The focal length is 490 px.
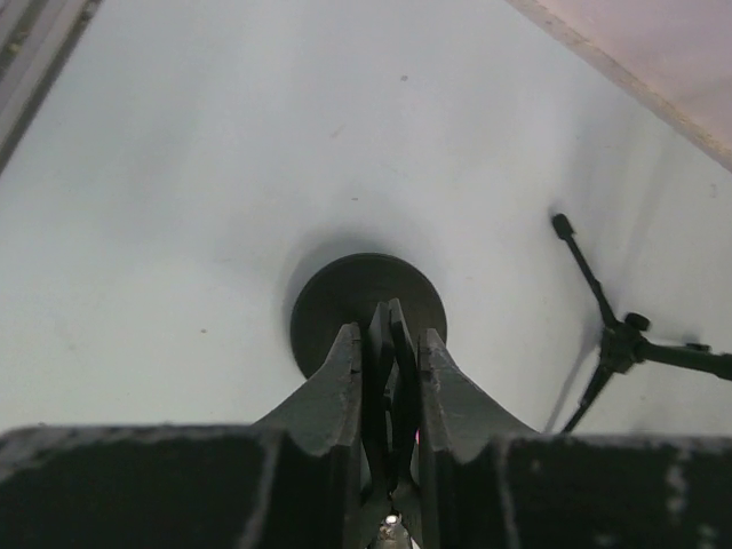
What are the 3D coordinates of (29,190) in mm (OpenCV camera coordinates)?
(-202, -51, 310)

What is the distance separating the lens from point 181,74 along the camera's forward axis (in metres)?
0.332

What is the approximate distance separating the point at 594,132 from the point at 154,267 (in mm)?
373

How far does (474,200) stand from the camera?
39.1 cm

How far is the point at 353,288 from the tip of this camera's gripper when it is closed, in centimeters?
19.8

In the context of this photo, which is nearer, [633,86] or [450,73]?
[450,73]

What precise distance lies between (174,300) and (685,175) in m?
0.466

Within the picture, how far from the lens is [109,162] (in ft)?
1.054

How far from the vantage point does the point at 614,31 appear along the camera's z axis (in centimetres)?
40.6

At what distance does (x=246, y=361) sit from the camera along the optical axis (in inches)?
13.60

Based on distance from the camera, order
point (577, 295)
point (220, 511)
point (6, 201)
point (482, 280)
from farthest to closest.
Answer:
1. point (577, 295)
2. point (482, 280)
3. point (6, 201)
4. point (220, 511)

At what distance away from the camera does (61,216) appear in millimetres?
315

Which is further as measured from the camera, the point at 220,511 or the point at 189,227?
the point at 189,227

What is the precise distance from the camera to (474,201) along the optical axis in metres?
0.391

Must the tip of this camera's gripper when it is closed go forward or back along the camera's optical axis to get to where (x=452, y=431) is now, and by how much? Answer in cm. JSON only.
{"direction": "back", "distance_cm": 7.8}

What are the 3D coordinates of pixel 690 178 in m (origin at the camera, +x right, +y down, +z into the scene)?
(0.316, -0.093, 0.455)

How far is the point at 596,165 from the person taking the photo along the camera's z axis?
0.424 meters

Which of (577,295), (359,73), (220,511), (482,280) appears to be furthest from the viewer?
(577,295)

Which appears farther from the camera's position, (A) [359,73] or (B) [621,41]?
(B) [621,41]

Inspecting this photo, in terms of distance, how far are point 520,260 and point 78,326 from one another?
12.71 inches

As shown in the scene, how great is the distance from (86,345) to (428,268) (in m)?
0.237

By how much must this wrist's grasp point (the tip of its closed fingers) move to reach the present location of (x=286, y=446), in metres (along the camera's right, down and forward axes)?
(-0.015, -0.008, -0.115)

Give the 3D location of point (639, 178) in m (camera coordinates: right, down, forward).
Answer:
(0.255, -0.089, 0.437)

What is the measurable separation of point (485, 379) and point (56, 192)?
12.90 inches

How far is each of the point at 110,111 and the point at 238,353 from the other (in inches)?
6.90

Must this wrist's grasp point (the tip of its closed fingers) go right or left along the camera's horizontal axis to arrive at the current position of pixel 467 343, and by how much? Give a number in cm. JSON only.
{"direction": "right", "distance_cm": 7.2}

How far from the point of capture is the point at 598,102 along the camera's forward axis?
424 millimetres
